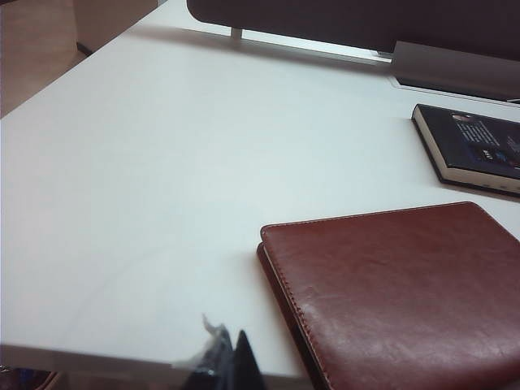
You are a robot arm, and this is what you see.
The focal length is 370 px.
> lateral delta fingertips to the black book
9.9 inches right
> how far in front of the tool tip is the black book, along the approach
13.9 inches
